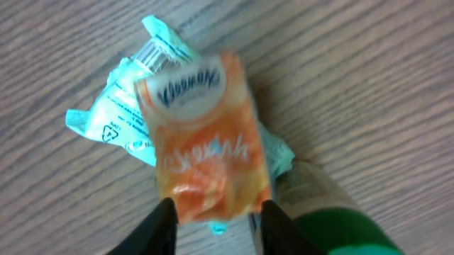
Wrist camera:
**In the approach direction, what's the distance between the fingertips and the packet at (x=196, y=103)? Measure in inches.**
0.9 inches.

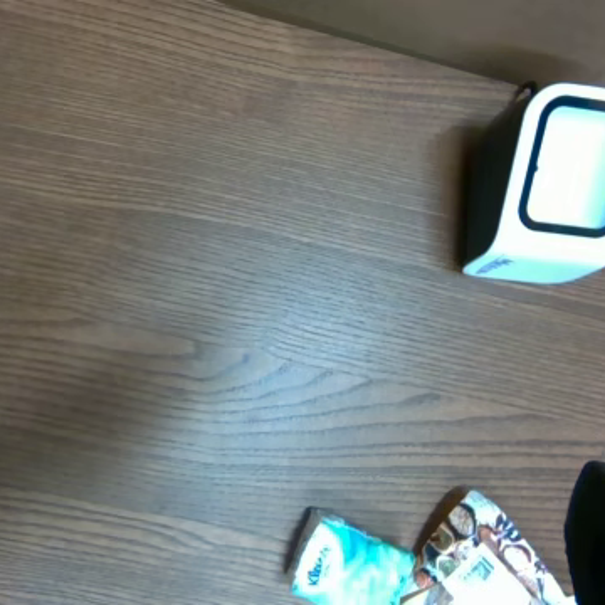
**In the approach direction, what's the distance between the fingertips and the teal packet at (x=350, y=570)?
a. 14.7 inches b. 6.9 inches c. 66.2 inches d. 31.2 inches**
b. 6.9 inches

